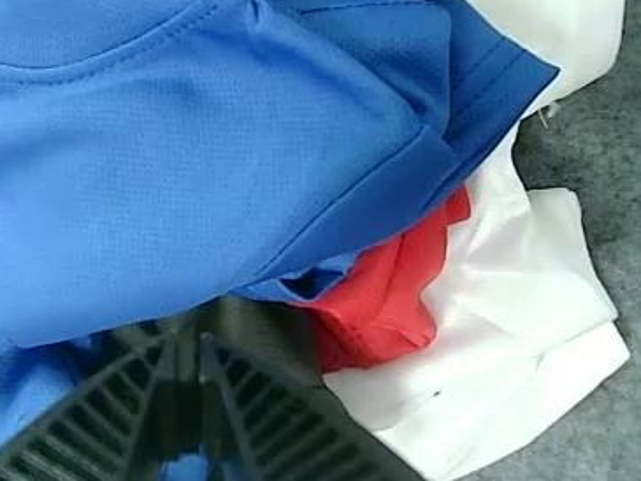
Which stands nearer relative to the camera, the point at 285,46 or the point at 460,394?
the point at 285,46

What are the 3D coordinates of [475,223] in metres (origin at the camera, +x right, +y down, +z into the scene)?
(0.045, -0.005, 0.238)

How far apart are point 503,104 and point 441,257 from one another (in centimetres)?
4.2

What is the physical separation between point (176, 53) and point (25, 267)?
0.213 feet

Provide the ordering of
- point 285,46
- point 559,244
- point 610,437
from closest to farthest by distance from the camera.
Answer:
point 285,46 → point 559,244 → point 610,437

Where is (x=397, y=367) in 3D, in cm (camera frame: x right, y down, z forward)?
(2.2, 3.7, 23.3)

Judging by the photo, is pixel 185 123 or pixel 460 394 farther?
pixel 460 394

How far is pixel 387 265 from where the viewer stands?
0.203 meters

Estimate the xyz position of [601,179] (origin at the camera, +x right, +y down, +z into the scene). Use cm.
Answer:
(9.0, -2.0, 26.8)

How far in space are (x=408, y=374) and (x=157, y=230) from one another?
0.091 meters

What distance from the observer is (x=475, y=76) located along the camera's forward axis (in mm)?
202

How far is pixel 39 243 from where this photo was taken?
0.190 metres

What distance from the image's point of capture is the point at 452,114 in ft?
0.664

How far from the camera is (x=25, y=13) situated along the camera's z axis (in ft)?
0.625

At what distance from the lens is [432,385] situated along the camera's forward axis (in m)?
0.234

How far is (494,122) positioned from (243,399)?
0.116 metres

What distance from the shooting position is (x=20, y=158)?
19.1 centimetres

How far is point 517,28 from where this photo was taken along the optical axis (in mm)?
235

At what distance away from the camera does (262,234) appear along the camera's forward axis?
0.576ft

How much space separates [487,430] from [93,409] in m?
0.186

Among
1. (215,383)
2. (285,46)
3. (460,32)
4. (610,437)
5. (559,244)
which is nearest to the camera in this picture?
(215,383)

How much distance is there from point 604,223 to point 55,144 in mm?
176
